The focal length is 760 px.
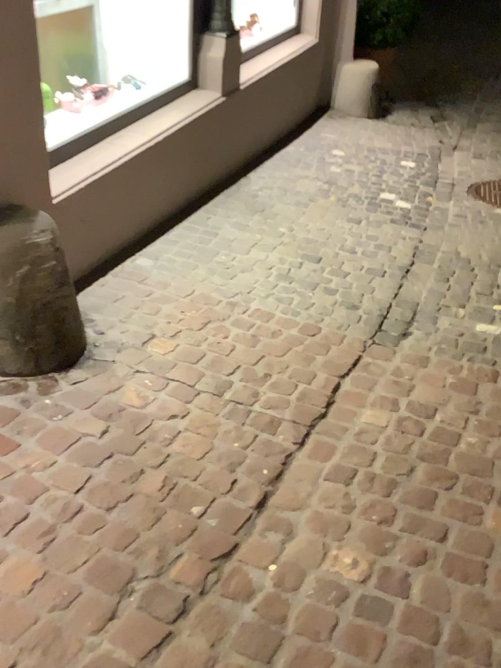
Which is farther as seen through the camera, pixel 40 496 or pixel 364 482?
pixel 364 482

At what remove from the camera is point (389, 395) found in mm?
2452

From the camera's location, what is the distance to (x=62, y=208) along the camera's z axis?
9.08ft

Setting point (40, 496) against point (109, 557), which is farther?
point (40, 496)

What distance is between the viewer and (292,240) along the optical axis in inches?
142

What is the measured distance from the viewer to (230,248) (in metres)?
3.46

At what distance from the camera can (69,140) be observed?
3.01m

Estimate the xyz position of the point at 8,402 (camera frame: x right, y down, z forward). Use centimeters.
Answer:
(-70, 20, 220)

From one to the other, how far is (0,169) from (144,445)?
0.98m

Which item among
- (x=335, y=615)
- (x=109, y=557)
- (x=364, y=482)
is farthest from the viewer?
(x=364, y=482)

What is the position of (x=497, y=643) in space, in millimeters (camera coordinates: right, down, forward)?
(507, 636, 1573)

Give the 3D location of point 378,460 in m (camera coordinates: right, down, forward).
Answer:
(0.36, 0.36, 2.14)

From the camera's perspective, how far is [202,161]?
159 inches

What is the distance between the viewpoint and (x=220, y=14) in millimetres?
3986

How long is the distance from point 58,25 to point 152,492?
116 inches

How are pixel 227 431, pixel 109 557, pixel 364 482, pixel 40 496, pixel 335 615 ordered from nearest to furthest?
pixel 335 615
pixel 109 557
pixel 40 496
pixel 364 482
pixel 227 431

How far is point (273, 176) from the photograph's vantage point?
4.49 meters

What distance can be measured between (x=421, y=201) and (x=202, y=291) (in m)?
1.82

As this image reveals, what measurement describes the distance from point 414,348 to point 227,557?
1.25 metres

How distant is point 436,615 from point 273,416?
0.82 metres

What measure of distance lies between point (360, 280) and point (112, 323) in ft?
3.70

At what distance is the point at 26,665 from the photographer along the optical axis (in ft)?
4.84

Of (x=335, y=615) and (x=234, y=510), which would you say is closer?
(x=335, y=615)
